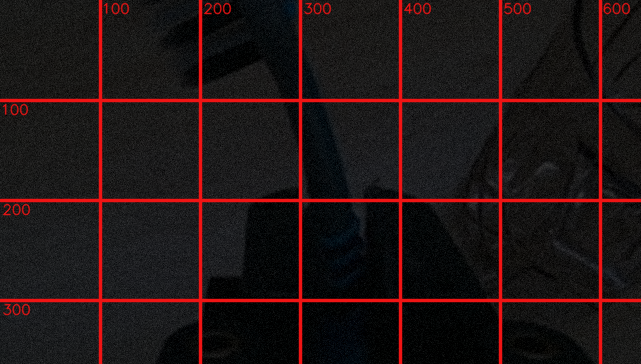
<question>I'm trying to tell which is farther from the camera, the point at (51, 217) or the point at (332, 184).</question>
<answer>the point at (51, 217)</answer>
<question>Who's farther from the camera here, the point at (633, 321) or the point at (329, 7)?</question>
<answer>the point at (329, 7)</answer>
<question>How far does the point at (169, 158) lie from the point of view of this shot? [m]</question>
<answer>0.245 m</answer>
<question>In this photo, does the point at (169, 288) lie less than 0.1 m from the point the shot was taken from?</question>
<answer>no</answer>
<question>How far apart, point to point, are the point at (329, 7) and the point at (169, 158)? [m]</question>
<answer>0.105 m</answer>
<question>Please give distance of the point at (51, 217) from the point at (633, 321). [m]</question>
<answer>0.217 m</answer>
